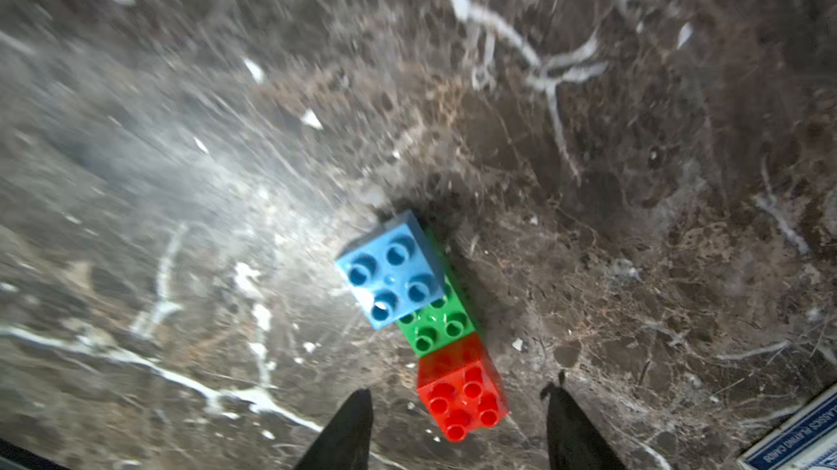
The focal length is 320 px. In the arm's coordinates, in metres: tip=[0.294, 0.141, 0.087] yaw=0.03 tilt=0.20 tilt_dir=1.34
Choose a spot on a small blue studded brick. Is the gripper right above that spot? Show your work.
Small blue studded brick: pixel (392, 269)
Where the gripper would land: (448, 308)
Offset right in the image ≈ -0.021 m
Offset up in the image ≈ 0.026 m
Image right, in the arm's axes = (cos(yaw), sin(yaw)) = (cos(0.03), sin(0.03)) = (1.000, 0.030)
Image up, in the arm's axes = (-sin(yaw), cos(yaw)) = (-0.030, 1.000)
Move = offset right · image right + offset up · image up = -0.021 · (1.000, 0.030) + 0.026 · (-0.030, 1.000) = (-0.022, 0.025) m
New position = tip + move = (0.294, 0.141) + (-0.022, 0.025) = (0.272, 0.166) m
Distance to move = √((-0.022)² + 0.025²) = 0.033 m
Lined up (within 0.02 m)? 0.033 ≥ 0.02, so no
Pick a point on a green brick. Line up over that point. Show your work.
Green brick: pixel (443, 321)
Where the gripper would land: (448, 308)
Offset right in the image ≈ -0.002 m
Offset up in the image ≈ -0.007 m
Image right, in the arm's axes = (cos(yaw), sin(yaw)) = (cos(0.03), sin(0.03)) = (1.000, 0.030)
Image up, in the arm's axes = (-sin(yaw), cos(yaw)) = (-0.030, 1.000)
Move = offset right · image right + offset up · image up = -0.002 · (1.000, 0.030) + (-0.007) · (-0.030, 1.000) = (-0.002, -0.007) m
New position = tip + move = (0.294, 0.141) + (-0.002, -0.007) = (0.292, 0.134) m
Distance to move = √((-0.002)² + (-0.007)²) = 0.007 m
Already lined up (within 0.02 m)? 0.007 < 0.02, so yes
